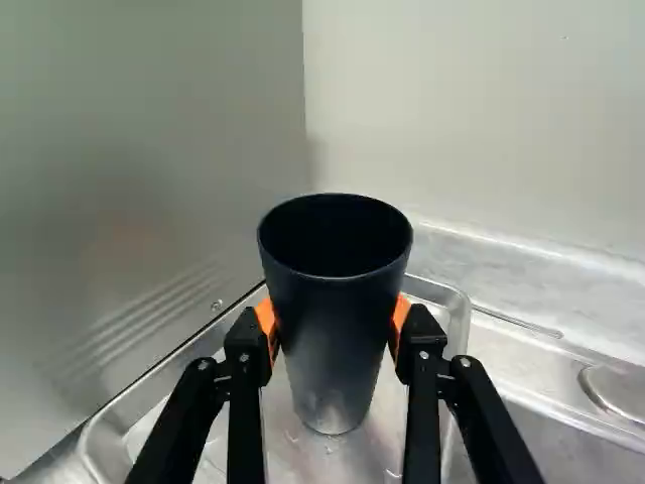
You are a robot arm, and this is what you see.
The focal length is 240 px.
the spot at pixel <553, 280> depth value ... 273 millimetres
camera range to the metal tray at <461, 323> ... 267 millimetres
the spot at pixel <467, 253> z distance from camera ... 307 millimetres
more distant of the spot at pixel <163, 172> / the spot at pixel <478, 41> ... the spot at pixel <478, 41>
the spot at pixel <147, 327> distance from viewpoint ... 191 millimetres
